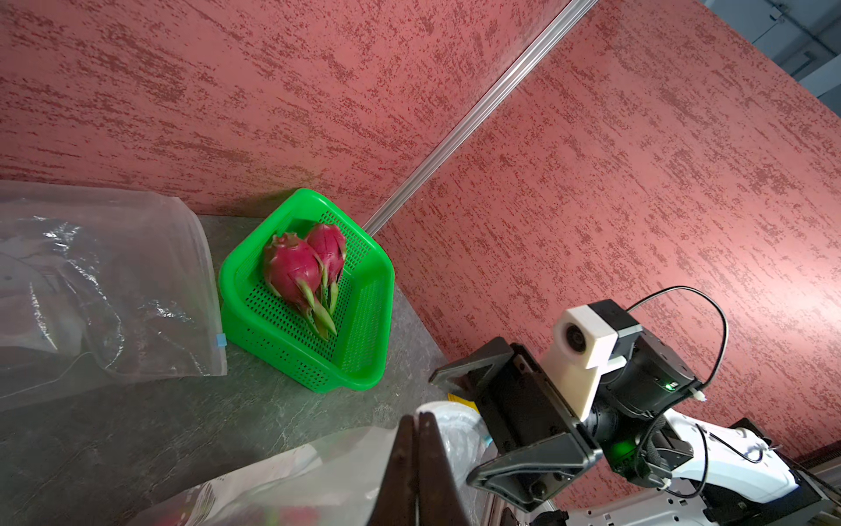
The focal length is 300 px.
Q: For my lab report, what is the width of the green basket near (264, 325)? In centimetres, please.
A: about 26.9 cm
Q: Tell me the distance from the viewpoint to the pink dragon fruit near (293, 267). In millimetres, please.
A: about 473 mm
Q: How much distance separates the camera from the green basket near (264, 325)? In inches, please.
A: about 13.8 in
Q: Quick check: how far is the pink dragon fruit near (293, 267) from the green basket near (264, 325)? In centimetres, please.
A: about 13.7 cm
